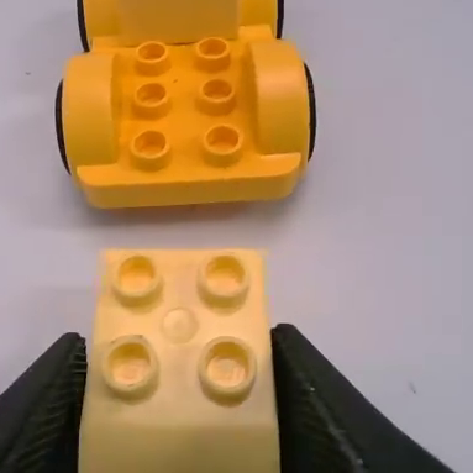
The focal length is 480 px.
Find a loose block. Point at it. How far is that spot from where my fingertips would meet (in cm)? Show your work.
Where the fingertips would meet: pixel (178, 356), depth ≈ 9.5 cm
Loose block: pixel (179, 424), depth ≈ 7.6 cm
Forward = object depth - fingertip depth = 7.6 - 9.5 = -1.9 cm
Right of the fingertips ≈ 0.0 cm
Down from the fingertips ≈ 0.4 cm
Total distance = √(forward² + right² + down²) = √((-1.9)² + 0.0² + 0.4²) = 1.9 cm
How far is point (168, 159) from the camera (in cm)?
10.9
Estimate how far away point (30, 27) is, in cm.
18.0
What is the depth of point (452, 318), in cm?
10.6
